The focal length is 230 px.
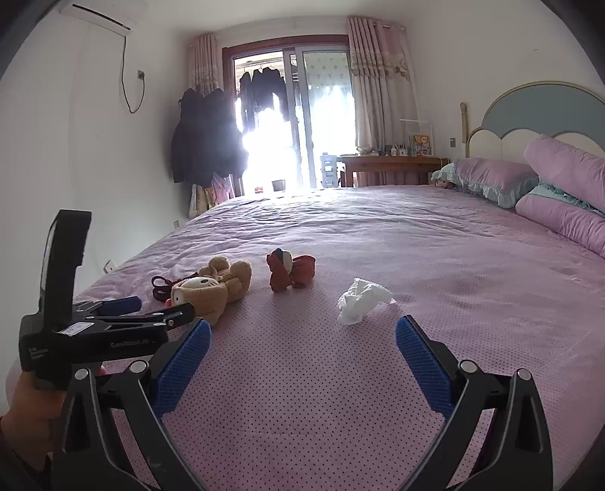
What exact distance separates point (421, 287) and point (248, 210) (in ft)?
2.783

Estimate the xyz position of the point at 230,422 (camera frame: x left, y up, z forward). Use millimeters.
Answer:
(59, -140, 148)

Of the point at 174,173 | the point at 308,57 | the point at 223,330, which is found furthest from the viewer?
the point at 308,57

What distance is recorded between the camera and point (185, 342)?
0.086 m

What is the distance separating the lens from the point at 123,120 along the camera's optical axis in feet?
3.652

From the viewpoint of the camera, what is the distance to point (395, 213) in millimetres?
750

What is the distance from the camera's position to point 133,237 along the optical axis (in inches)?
54.57

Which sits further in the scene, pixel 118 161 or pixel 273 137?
pixel 273 137

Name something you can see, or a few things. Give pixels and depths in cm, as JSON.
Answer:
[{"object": "crumpled tissue", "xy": [359, 300], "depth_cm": 24.6}]

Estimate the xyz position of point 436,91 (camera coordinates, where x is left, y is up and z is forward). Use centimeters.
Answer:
(-134.2, 161.1, 160.1)

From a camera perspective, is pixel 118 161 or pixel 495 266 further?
pixel 118 161

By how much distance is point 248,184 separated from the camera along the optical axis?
272.5 cm

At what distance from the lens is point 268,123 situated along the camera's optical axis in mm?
2547

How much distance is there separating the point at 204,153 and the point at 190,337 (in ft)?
7.206

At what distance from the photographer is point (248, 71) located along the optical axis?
7.641ft

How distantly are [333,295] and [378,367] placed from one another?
138 millimetres

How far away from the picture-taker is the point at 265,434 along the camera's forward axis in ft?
0.451

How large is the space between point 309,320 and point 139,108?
2.059m
